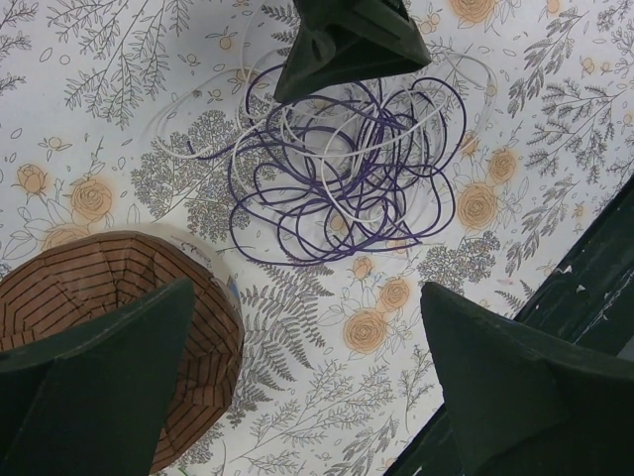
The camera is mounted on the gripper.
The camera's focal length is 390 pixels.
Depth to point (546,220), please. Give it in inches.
14.1 in
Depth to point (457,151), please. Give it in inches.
12.9 in
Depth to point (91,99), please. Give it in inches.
10.4 in
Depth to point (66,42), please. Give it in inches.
10.1 in
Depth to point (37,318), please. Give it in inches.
6.7 in
